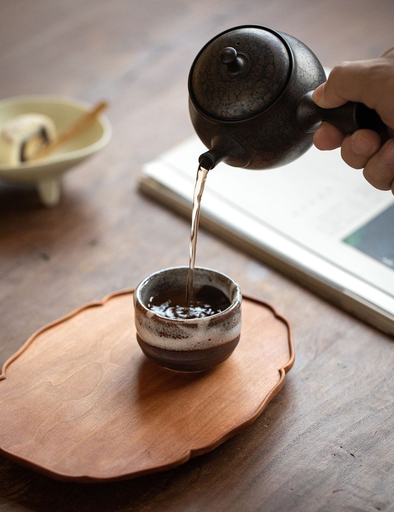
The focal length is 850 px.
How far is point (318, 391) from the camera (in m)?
0.654
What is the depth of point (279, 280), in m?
0.774
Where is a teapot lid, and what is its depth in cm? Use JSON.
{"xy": [239, 72], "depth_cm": 58.0}
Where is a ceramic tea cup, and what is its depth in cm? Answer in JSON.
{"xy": [187, 332], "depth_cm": 60.7}
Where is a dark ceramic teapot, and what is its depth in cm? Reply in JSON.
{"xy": [262, 99], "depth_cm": 58.1}
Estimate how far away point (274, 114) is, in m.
0.585
